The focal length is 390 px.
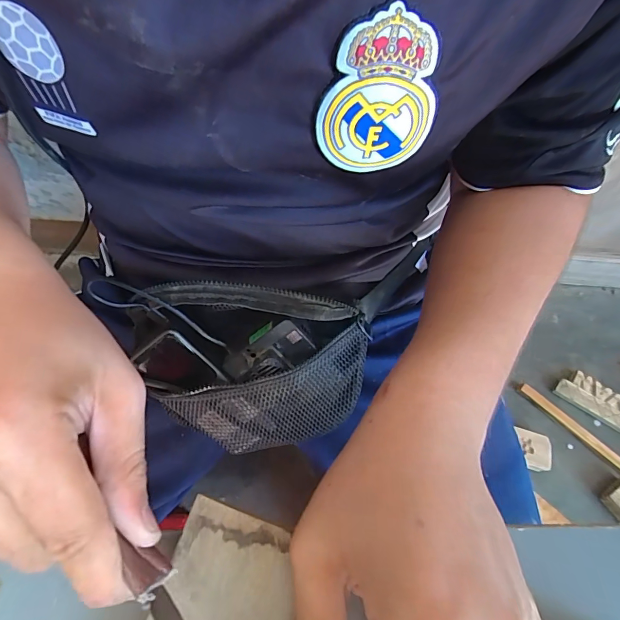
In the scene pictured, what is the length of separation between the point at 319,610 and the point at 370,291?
244mm

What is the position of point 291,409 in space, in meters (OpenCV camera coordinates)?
(-0.016, 0.085, 0.332)

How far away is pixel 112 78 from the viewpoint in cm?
18.2

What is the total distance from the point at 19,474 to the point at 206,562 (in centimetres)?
9.2

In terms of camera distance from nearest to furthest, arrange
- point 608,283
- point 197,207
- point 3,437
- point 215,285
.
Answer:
point 3,437
point 197,207
point 215,285
point 608,283

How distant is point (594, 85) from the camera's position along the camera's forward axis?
0.205 m

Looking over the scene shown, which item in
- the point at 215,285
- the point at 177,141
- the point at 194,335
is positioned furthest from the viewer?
the point at 194,335

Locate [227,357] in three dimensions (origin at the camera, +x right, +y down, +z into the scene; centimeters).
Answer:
(-6.7, 3.9, 31.9)

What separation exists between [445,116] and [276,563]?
227mm

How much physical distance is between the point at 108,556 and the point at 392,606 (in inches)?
3.85

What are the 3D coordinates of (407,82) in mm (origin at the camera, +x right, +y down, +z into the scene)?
(44, -102, 175)

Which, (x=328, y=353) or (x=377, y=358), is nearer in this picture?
(x=328, y=353)

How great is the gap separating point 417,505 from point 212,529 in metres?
0.097

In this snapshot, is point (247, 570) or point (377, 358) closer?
point (247, 570)

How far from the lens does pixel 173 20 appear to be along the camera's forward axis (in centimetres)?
15.5

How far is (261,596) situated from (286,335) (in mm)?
176

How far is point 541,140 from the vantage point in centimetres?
23.5

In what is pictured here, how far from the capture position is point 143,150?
0.741 ft

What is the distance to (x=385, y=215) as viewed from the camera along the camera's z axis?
28.9cm

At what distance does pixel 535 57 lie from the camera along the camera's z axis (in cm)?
17.5

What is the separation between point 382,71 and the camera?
0.558ft

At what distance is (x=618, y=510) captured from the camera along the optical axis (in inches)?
24.95

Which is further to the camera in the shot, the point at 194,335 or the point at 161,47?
the point at 194,335
